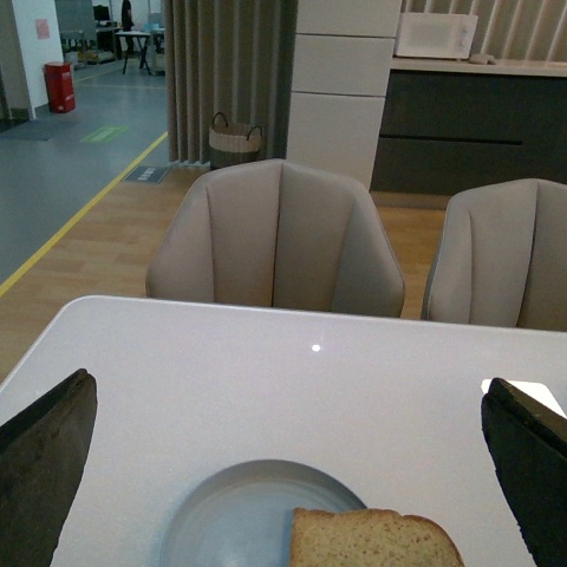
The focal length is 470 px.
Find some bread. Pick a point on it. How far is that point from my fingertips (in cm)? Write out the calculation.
Where the fingertips would meet: pixel (284, 389), depth ≈ 10.2 cm
Bread: pixel (358, 538), depth ≈ 39.6 cm
Ahead = object depth - fingertip depth = 39.6 - 10.2 = 29.4 cm
Right of the fingertips ≈ 8.8 cm
Down from the fingertips ≈ 18.8 cm
Total distance = √(ahead² + right² + down²) = √(29.4² + 8.8² + 18.8²) = 36.0 cm
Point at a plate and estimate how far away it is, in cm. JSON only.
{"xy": [233, 522], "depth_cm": 44.3}
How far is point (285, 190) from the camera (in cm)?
92.3
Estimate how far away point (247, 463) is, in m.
0.48
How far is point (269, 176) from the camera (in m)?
0.91
